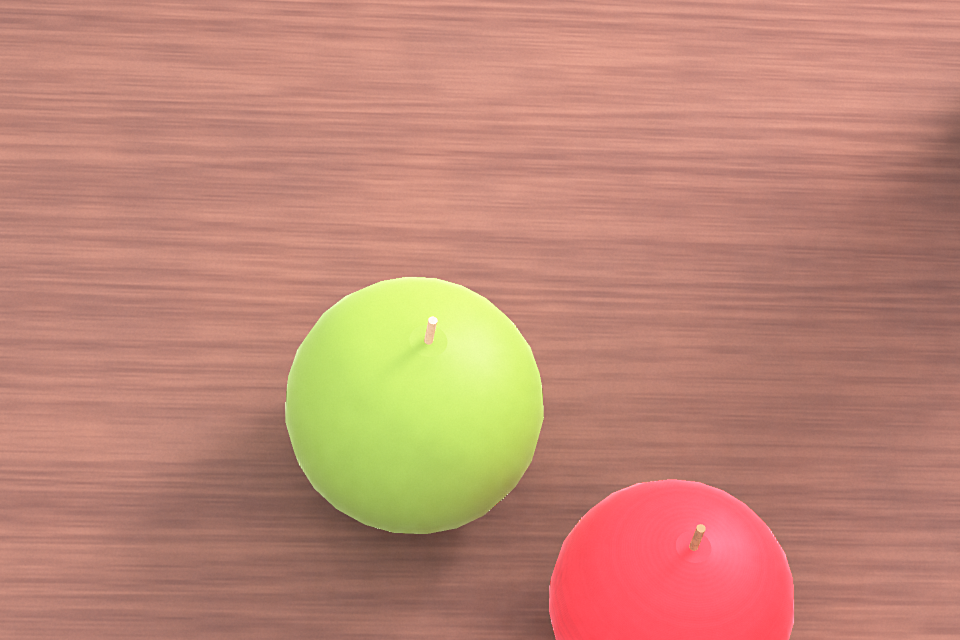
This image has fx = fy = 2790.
Query: From where this photo was taken, how far away is the point at (x=119, y=409)?
Result: Approx. 82.0 centimeters
Query: How far does the point at (x=777, y=636) lie from the point of view of this shot?
Result: Approx. 75.5 centimeters
Query: How far into the scene is the point at (x=747, y=310), counting from the camera?
Result: Approx. 87.0 centimeters
Query: Length of the straight line joining the point at (x=777, y=636) and the point at (x=380, y=515)?
Result: Approx. 11.5 centimeters
Query: What's the depth to the point at (x=339, y=473)?
Result: Approx. 77.0 centimeters
Query: Where along the depth axis is the point at (x=699, y=239), counting from the camera?
Result: Approx. 88.3 centimeters
Query: The point at (x=380, y=515) — depth?
Result: Approx. 77.6 centimeters
